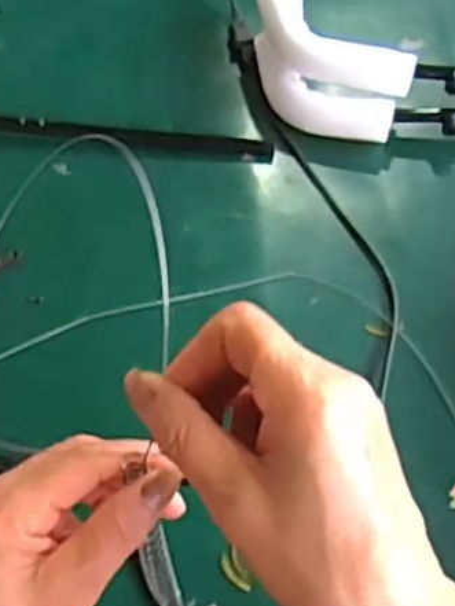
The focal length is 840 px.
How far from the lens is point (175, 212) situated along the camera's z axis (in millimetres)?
853

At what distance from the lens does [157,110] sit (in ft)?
3.079

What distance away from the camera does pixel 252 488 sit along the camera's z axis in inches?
10.43

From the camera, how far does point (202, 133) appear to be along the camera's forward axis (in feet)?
2.999

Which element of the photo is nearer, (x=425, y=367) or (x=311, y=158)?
(x=425, y=367)

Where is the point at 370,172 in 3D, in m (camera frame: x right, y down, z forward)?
(0.156, -0.142, 0.915)

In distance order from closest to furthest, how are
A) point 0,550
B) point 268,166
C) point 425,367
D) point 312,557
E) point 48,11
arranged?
point 312,557 → point 0,550 → point 425,367 → point 268,166 → point 48,11

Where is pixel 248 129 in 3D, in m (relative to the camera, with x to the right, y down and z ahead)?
(0.023, -0.190, 0.922)

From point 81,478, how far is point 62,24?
817mm

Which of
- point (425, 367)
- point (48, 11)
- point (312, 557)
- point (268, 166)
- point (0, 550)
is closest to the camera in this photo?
point (312, 557)

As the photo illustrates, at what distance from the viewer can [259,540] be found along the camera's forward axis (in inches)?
10.24

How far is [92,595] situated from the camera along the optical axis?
1.023 ft

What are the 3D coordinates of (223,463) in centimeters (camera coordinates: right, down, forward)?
(-0.1, 5.2, 27.0)

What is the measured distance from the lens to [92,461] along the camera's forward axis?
0.322 m

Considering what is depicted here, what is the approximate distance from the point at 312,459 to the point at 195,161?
2.183 ft

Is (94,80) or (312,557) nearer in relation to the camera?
(312,557)

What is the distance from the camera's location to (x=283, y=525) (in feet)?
0.845

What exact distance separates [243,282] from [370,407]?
57.0cm

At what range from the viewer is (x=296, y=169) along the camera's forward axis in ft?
2.963

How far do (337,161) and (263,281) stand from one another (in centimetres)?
17.9

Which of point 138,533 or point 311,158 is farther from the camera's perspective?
point 311,158

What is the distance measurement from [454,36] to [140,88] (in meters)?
0.405

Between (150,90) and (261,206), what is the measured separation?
199 millimetres
